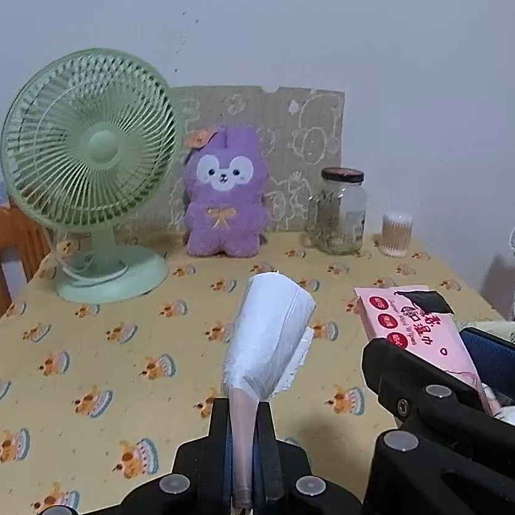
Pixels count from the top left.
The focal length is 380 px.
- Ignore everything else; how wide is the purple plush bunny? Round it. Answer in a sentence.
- My estimate is 5 inches.
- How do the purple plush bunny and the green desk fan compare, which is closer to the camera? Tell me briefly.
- Should be the green desk fan.
